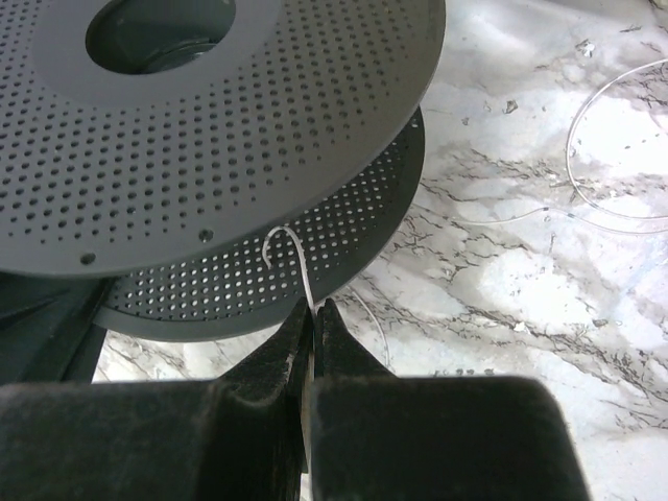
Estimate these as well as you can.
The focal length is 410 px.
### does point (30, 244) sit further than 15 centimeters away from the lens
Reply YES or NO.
NO

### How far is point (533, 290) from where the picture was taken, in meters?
around 0.250 meters

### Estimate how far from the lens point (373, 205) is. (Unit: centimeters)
around 17.0 centimeters

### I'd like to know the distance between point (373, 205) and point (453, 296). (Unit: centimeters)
around 12.4 centimeters

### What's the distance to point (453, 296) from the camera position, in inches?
around 10.5 inches

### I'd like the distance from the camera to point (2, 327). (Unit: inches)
around 6.1 inches

